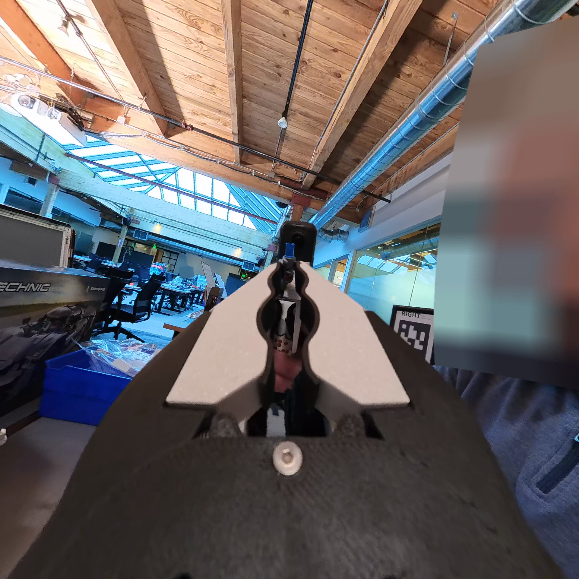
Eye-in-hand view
What's the depth of pixel [152, 84] in this frame?
a. 10.7 feet
b. 23.3 feet
a. 10.7 feet
Give the depth of pixel [113, 68] relative to the camera.
a. 2.6 feet
b. 10.4 feet
c. 5.2 feet
b. 10.4 feet
State how much farther from the camera pixel [293, 186] is than pixel [280, 25].
a. 10.7 feet
b. 4.8 feet
c. 7.2 feet
c. 7.2 feet
What's the distance to pixel [180, 139] from the camera position?
a. 13.2 feet
b. 7.2 feet
a. 13.2 feet
How far does pixel [205, 436] lie from the point of view of this shot?
a. 0.8 feet
b. 0.4 feet
c. 0.2 feet
d. 1.7 feet
c. 0.2 feet
